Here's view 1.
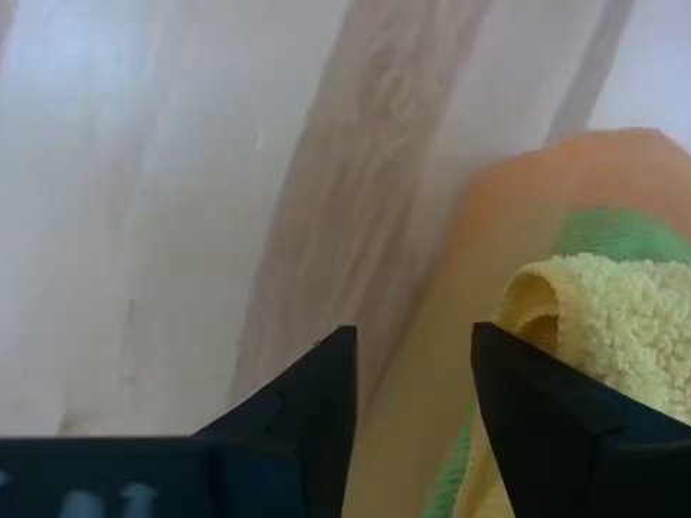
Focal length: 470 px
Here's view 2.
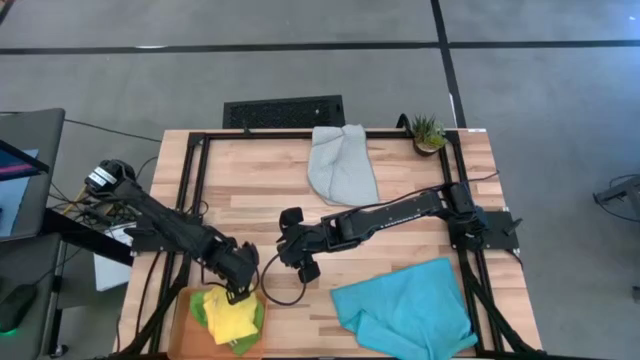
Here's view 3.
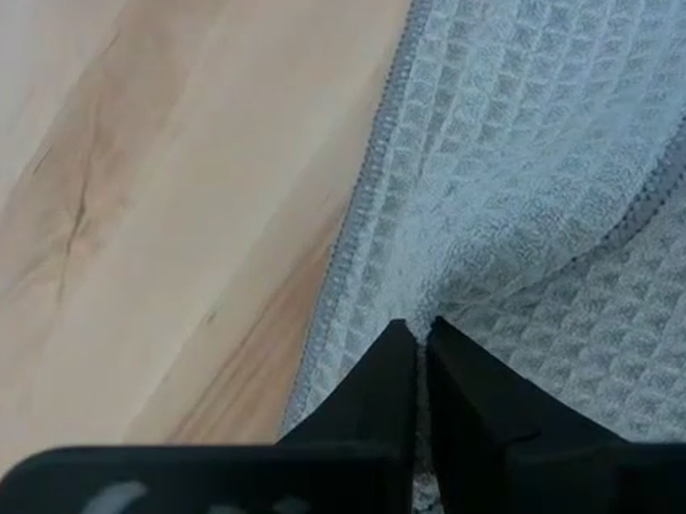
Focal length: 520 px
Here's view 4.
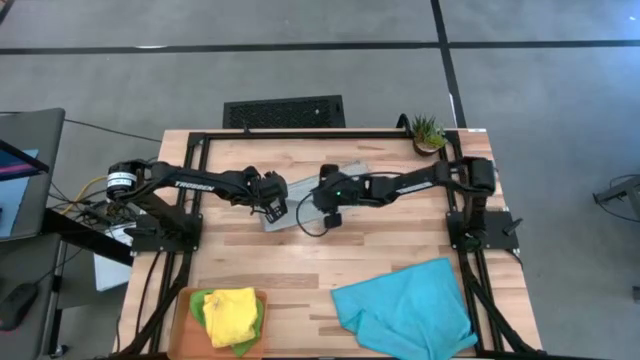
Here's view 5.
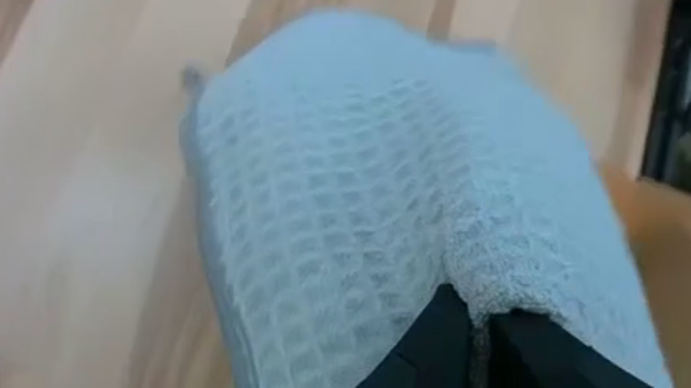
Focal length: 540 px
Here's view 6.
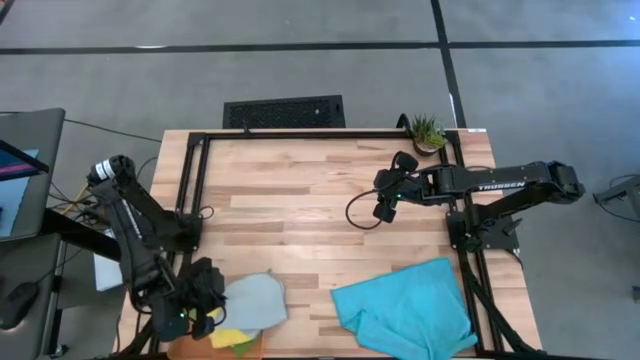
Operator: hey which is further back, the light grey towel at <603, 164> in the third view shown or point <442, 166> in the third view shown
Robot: Point <442, 166> in the third view shown
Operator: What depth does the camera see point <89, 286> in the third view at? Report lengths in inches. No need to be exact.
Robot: 7 inches
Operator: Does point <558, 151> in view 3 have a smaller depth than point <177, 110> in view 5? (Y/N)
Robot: Y
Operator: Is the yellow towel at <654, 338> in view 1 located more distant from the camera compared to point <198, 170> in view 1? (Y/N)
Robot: N
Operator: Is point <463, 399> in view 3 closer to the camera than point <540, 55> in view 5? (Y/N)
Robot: Y
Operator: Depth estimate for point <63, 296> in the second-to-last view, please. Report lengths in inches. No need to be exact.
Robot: 10 inches
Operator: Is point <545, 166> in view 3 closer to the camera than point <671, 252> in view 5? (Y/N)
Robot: Y
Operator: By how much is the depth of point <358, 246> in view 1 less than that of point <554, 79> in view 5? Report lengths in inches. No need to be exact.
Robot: 5 inches
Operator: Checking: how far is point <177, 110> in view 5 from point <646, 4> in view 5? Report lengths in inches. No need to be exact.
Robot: 11 inches
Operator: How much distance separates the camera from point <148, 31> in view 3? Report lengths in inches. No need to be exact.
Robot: 7 inches
